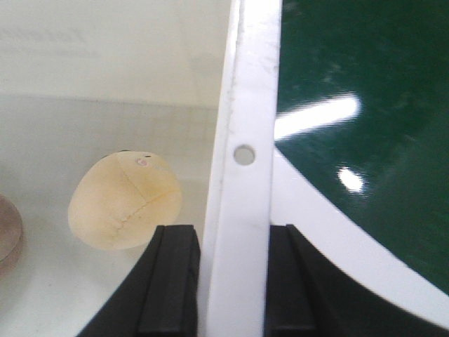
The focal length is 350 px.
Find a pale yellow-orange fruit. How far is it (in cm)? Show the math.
Location: (128, 194)
Edge pixels: (76, 235), (169, 167)
Apparent size = √((169 - 76)² + (235 - 167)²) = 115 px
Physical size ≈ 8.3 cm
Depth = focal length × physical size / apparent size = 350 × 8.3 / 115 = 25.3 cm
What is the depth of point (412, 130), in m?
0.44
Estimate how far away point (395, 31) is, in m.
0.50
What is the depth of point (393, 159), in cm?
42.1
